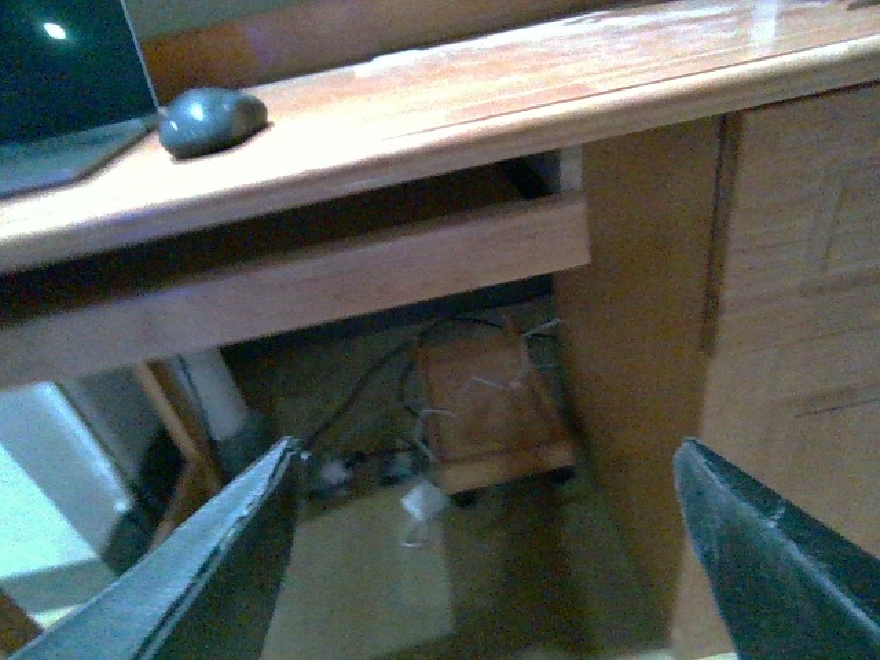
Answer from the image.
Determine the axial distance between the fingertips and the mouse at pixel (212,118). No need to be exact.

about 13 inches

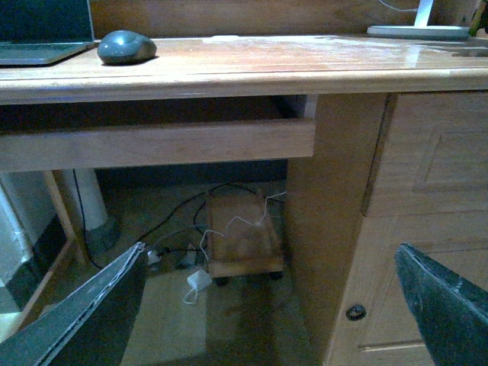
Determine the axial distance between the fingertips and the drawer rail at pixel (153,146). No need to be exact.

about 10 inches

